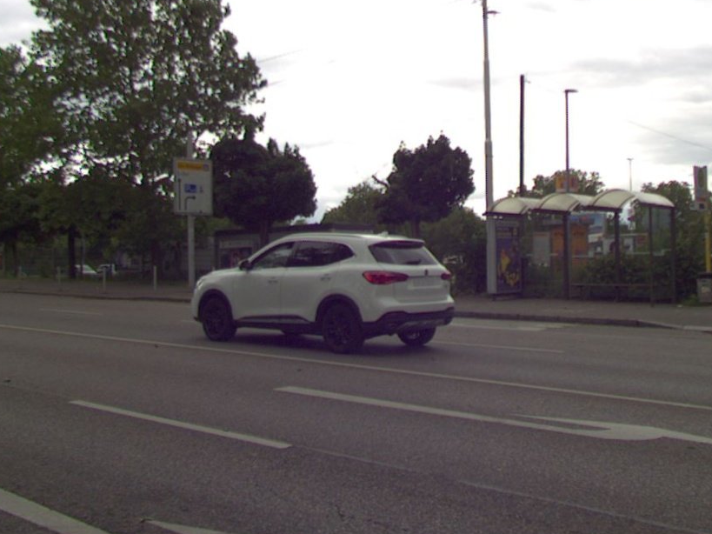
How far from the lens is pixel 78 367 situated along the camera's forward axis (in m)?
10.7

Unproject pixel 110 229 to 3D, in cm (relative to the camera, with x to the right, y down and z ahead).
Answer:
(-1110, -171, 3989)

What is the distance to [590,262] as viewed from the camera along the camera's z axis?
76.4ft

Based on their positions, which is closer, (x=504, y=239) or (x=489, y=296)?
(x=489, y=296)

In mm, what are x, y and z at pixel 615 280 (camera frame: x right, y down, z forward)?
(6744, 346, 22201)

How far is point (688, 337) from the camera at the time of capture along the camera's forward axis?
1477cm

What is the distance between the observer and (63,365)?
427 inches

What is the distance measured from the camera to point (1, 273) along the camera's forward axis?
152ft

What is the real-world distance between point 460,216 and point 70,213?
53.0ft

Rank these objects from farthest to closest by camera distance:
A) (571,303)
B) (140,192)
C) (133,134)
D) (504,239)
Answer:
(140,192), (133,134), (504,239), (571,303)

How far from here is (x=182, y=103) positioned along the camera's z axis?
3248 centimetres

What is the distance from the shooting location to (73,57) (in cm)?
3639

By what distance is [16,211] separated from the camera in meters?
39.4

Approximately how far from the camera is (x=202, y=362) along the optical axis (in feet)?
36.0

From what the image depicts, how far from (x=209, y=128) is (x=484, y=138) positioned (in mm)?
12746

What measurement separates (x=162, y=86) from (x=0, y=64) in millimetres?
16140

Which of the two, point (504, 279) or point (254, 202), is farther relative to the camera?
point (254, 202)

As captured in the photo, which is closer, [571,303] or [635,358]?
[635,358]

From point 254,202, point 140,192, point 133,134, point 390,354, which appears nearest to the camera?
point 390,354

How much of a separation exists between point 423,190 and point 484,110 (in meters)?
3.10

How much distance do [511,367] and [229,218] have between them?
71.1 ft

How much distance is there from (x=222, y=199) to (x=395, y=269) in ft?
65.4

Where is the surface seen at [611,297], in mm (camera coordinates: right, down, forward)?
(6809, 786, 22834)
